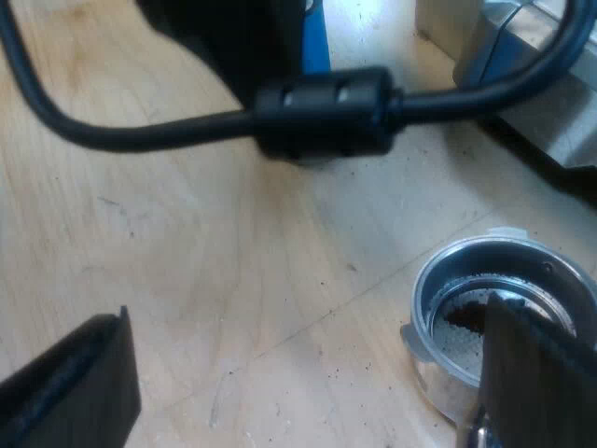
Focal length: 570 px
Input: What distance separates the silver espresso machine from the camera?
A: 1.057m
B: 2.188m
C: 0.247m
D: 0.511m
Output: C
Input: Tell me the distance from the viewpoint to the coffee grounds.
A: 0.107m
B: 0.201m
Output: B
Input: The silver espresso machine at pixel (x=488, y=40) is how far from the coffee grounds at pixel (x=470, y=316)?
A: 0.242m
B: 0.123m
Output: B
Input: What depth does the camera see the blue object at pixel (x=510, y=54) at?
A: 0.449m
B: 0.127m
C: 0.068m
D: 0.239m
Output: D
